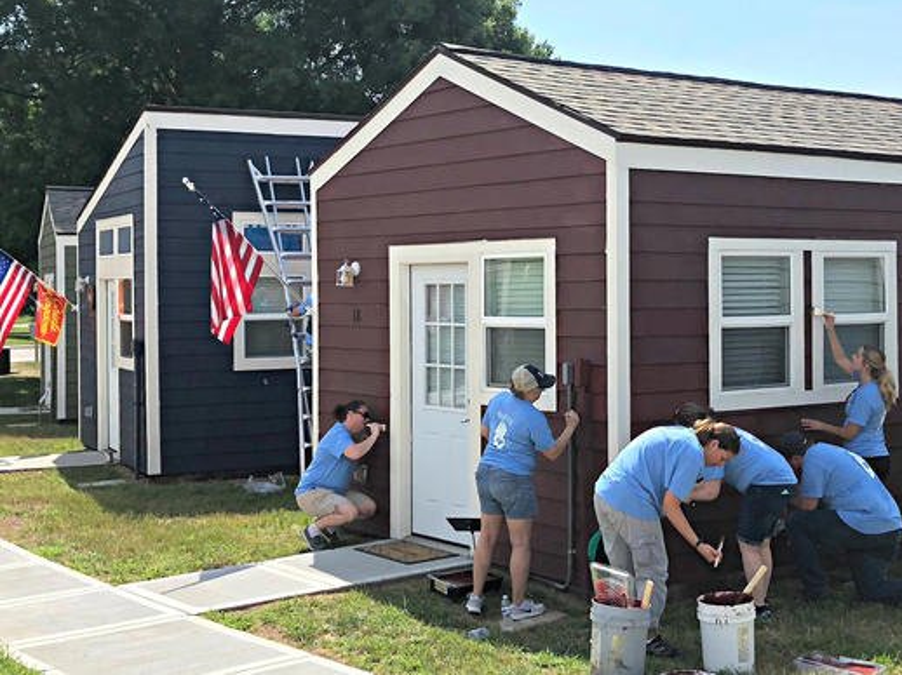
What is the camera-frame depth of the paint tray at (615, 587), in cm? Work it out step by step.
Edge pixels: (591, 583), (634, 583)
Actual size across the line of sight ~ 22.7 cm
Apparent size = 634 - 591 = 43 px
Focal length ~ 1200 px
Distance = focal length * actual size / apparent size = 1200 * 22.7 / 43 = 633.5 cm
